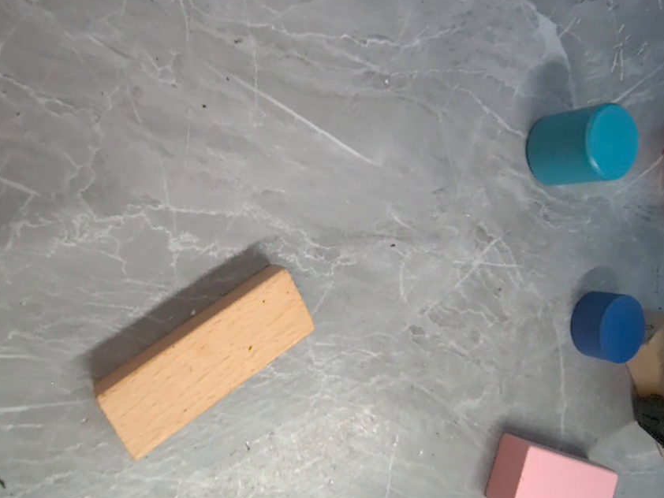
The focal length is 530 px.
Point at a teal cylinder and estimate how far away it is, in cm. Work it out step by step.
Pixel: (584, 145)
Opposite edges: (578, 110), (587, 182)
Span in pixels = √((587 - 578)² + (182 - 110)²) = 73 px
Physical span ≈ 2.8 cm
Depth = focal length · physical span / span in pixels = 530 · 2.8 / 73 = 20.3 cm
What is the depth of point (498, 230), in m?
0.24
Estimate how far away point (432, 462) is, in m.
0.23
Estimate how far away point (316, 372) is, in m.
0.21
